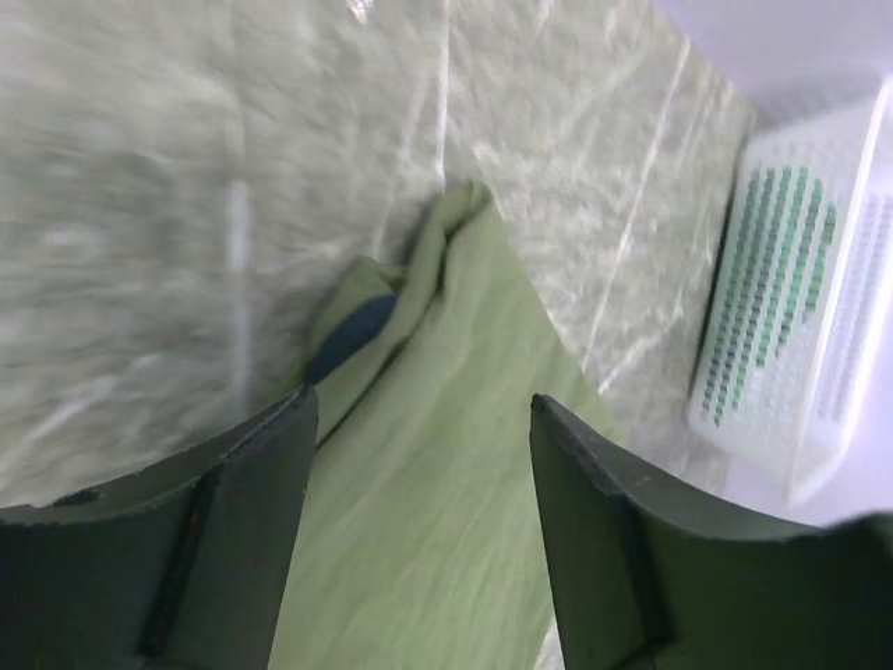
my fingertips and the green cloth at (420,559): how far apart in cm? No need to be exact. Say it as you would aloud.
fifteen centimetres

